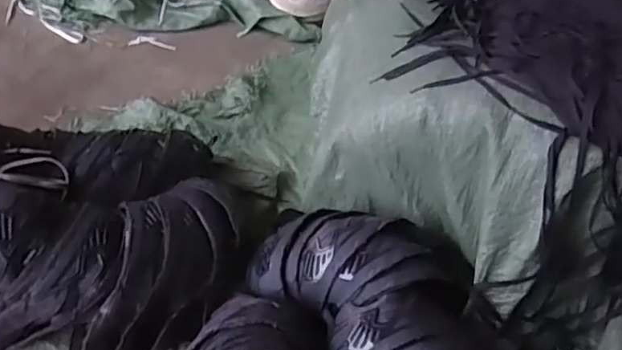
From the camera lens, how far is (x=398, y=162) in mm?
874

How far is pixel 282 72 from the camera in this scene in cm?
122.7

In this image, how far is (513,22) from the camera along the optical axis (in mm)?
831

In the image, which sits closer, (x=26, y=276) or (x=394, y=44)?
(x=26, y=276)

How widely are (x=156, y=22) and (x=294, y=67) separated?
32.3 centimetres

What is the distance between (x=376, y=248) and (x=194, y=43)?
0.711 meters

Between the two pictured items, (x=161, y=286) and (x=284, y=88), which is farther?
(x=284, y=88)

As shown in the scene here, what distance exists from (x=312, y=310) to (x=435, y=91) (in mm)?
336

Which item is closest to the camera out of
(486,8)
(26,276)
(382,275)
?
(26,276)

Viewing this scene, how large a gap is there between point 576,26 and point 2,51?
1.064m

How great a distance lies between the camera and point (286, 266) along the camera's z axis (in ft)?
2.684

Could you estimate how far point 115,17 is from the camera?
127.7 cm

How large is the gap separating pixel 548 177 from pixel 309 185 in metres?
0.353

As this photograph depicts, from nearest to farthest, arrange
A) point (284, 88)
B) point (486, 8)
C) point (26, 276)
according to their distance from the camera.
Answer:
point (26, 276), point (486, 8), point (284, 88)

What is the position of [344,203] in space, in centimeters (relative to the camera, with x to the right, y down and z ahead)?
(5.2, 4.4, 94.0)

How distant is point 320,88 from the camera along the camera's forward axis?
3.124ft

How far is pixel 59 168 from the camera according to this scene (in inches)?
32.73

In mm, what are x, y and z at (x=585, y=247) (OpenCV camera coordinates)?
(373, 98, 821)

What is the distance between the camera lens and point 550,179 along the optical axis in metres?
0.763

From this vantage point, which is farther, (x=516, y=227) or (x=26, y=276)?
(x=516, y=227)

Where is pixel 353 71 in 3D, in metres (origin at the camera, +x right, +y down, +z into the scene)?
(0.063, -0.154, 0.899)

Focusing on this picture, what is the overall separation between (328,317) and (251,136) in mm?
438

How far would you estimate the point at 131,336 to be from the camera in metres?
0.769
